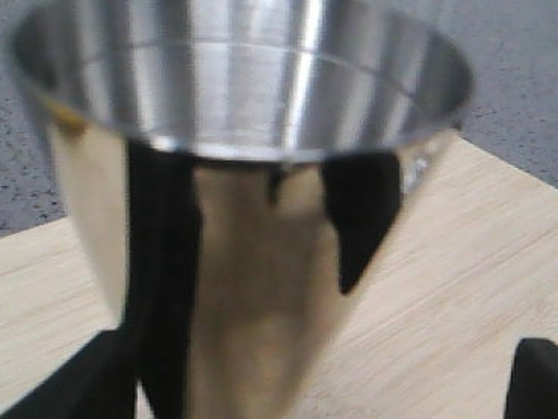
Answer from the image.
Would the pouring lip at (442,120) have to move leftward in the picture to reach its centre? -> yes
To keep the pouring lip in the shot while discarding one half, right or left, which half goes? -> left
